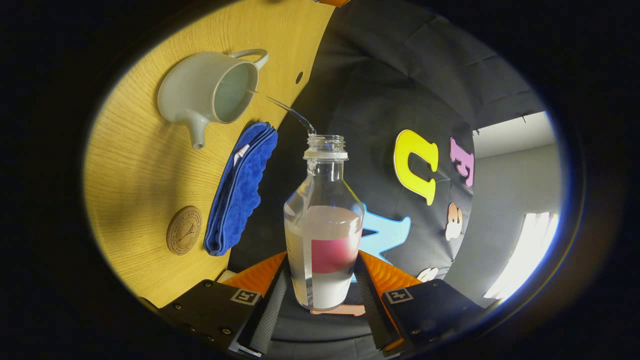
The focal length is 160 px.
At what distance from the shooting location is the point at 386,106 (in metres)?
0.543

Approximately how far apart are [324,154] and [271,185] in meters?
0.417

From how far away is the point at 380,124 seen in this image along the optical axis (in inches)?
22.47

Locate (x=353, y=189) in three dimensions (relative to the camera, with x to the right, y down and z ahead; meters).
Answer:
(0.110, 0.019, 0.528)

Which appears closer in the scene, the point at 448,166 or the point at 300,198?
the point at 300,198

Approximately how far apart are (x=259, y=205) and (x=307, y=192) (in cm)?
41.4

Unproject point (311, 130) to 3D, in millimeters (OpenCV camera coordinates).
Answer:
(-33, -217, 545)

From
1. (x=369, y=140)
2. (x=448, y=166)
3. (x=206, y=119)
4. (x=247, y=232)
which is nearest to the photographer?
(x=206, y=119)

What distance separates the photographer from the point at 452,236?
2.176ft

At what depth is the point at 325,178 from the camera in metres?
0.097

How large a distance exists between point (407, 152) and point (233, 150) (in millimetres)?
617

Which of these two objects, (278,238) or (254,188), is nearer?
(254,188)

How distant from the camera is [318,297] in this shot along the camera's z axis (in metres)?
0.105

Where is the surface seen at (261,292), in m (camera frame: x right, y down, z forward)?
(-0.034, 0.072, 0.068)

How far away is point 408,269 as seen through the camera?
1.881ft

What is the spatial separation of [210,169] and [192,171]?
1.88 inches

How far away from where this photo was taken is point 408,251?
57.1 cm

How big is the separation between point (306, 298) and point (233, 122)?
285mm

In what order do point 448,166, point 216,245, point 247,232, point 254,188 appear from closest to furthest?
point 216,245 → point 254,188 → point 247,232 → point 448,166

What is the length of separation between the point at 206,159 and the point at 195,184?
0.043 metres

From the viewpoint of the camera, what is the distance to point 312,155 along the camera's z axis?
0.311 ft

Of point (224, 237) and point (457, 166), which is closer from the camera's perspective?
point (224, 237)

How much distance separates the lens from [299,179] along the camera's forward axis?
500 mm
